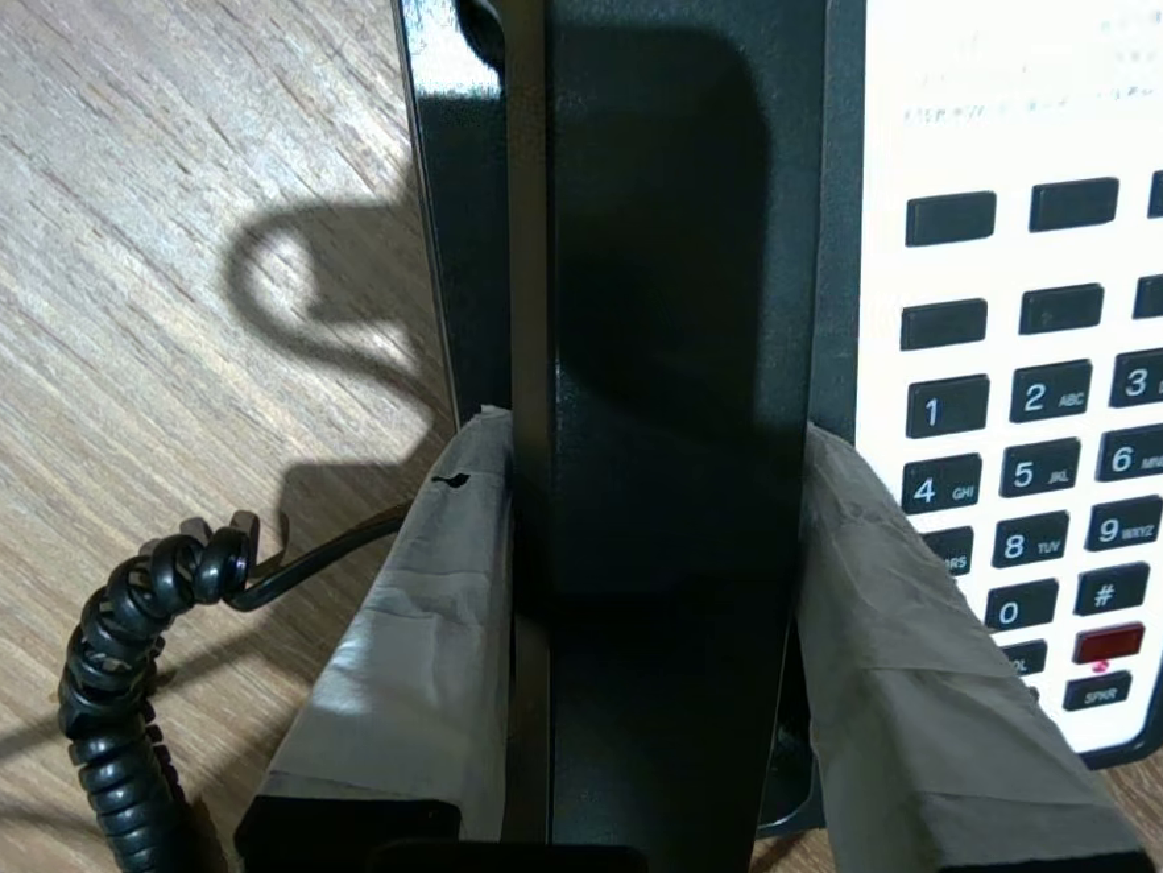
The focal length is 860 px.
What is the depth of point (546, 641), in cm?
12.3
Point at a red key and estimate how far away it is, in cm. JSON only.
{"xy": [1110, 644], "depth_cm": 17.5}
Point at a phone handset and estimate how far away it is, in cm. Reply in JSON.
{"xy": [665, 394], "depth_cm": 11.6}
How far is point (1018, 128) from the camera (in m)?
0.133
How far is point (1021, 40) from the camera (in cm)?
12.8
